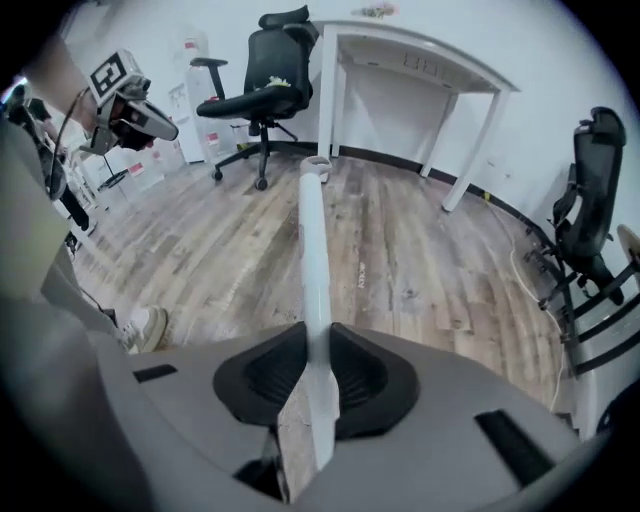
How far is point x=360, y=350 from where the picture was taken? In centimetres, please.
7.7 centimetres
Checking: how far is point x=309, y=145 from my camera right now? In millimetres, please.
1105 millimetres
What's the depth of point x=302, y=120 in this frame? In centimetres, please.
95.9 centimetres
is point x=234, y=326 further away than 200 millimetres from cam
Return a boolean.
true
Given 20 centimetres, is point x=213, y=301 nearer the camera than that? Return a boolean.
false
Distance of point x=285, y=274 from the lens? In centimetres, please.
42.5 centimetres
